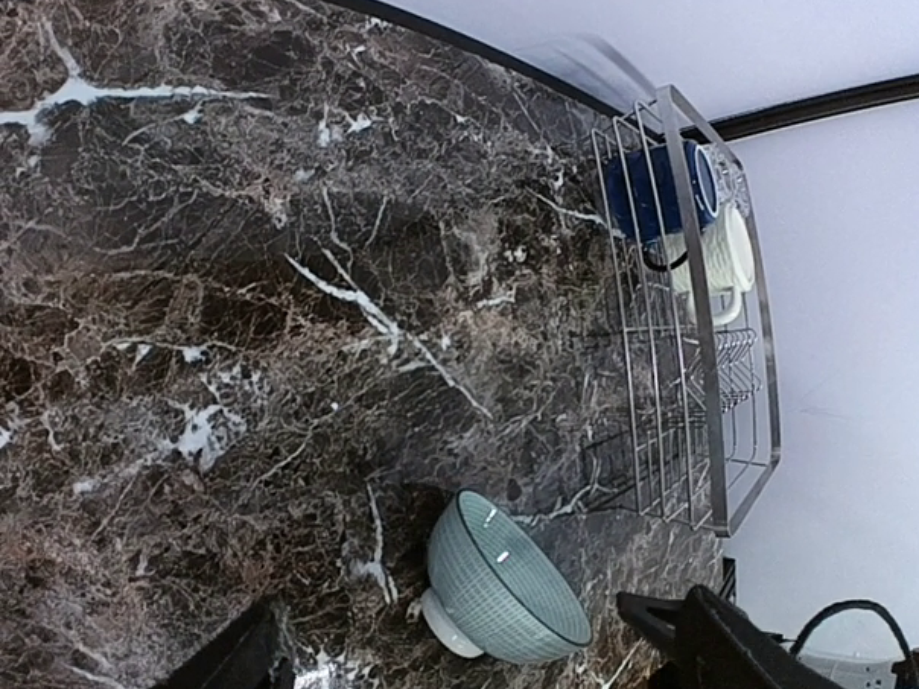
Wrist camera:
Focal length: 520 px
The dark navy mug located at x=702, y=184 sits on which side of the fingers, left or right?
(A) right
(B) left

A

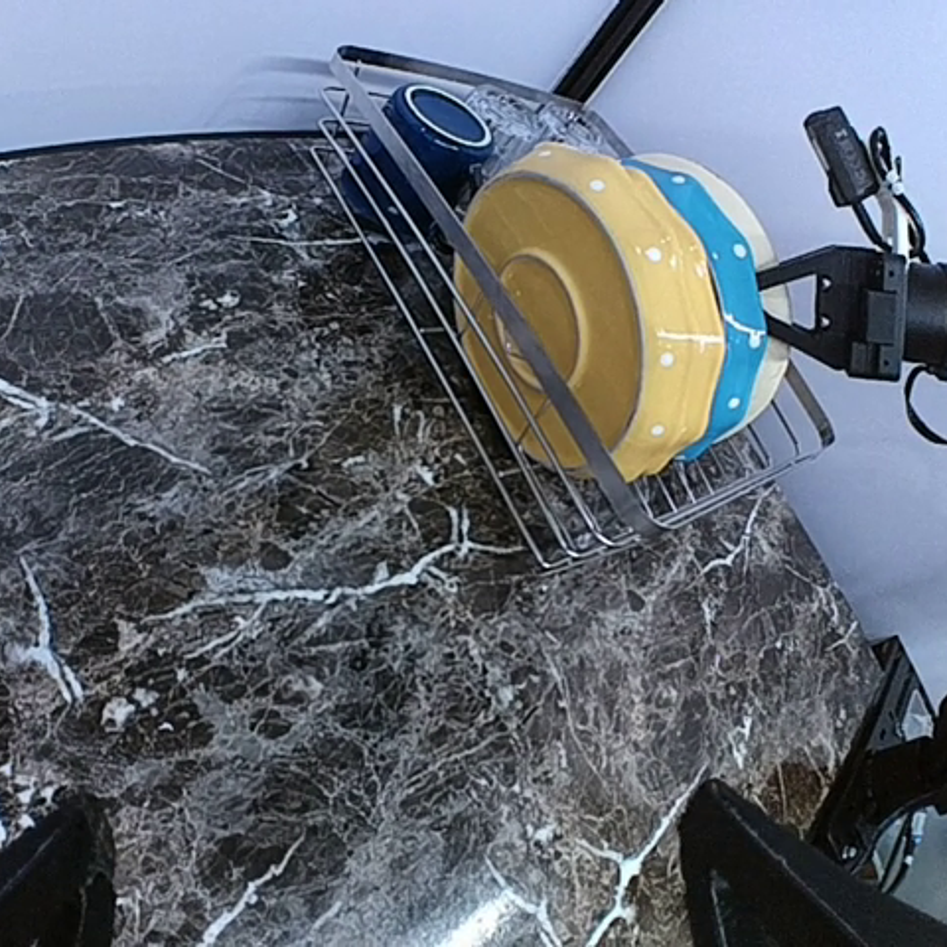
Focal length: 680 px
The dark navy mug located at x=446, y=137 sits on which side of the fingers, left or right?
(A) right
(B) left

A

